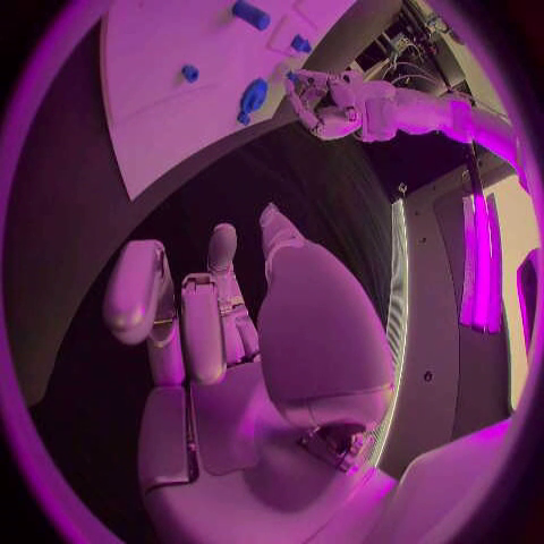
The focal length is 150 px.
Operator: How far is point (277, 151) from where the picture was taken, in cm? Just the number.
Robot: 48.7
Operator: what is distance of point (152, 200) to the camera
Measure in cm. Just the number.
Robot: 22.4
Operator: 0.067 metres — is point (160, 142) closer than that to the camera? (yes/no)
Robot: no
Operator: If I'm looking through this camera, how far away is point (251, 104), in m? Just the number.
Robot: 0.217
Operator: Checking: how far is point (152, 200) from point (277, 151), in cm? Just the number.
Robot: 43.4
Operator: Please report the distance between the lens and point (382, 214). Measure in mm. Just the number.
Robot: 1801
